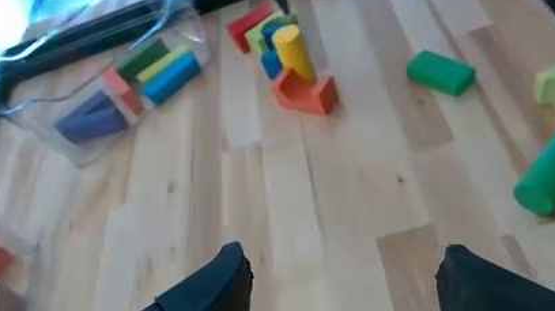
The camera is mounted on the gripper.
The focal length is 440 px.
Query: Looking at this picture, how long is the green block @ (435, 71)?
Result: 64 mm.
Query: What's the depth to the yellow cylinder @ (290, 46)?
Result: 447 mm.
Query: Which one is deeper in the image, the green cylinder @ (540, 192) or the green block @ (435, 71)?
Result: The green block.
